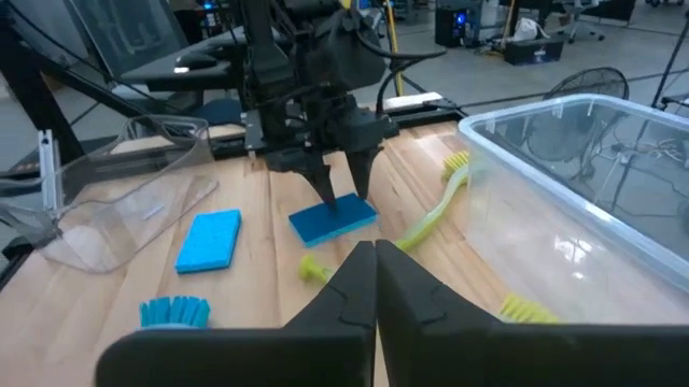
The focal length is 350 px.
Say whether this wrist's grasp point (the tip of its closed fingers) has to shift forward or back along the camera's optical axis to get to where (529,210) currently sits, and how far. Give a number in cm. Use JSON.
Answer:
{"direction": "forward", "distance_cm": 18.5}

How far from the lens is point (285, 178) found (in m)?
0.584

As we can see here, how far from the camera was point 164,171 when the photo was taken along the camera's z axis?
0.474 metres

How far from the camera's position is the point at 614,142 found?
0.373m

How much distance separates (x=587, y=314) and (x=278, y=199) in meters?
0.400

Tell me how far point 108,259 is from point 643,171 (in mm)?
613

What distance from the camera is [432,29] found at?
563.6 cm

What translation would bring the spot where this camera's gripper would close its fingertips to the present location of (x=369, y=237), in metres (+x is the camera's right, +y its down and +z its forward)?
(0.026, 0.034, 0.334)

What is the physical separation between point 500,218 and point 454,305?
12.31 inches

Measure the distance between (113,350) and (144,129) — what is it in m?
0.670

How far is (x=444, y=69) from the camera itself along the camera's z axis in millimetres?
3958

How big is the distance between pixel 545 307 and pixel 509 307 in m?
0.031

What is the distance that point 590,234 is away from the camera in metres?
0.236

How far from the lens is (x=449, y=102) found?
0.764 metres

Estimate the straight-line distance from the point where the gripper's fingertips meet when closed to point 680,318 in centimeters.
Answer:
21.2

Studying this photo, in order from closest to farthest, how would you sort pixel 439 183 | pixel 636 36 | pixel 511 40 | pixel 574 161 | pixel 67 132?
1. pixel 574 161
2. pixel 439 183
3. pixel 67 132
4. pixel 511 40
5. pixel 636 36

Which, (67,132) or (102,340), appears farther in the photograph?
(67,132)

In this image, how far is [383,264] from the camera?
86 mm

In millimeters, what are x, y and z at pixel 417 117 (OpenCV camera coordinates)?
(155, -159, 711)

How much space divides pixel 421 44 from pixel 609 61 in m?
2.267

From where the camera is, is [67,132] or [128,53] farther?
[128,53]

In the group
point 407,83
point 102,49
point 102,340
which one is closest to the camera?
point 102,340

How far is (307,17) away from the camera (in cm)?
38.0

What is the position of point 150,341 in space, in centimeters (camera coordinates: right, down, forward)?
(-1.9, 1.4, 3.4)

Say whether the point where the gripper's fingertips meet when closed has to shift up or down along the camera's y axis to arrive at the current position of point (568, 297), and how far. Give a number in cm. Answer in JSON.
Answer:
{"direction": "down", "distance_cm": 6.5}

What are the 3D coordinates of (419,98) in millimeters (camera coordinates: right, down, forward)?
(182, -228, 815)

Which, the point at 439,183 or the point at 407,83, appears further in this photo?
the point at 407,83
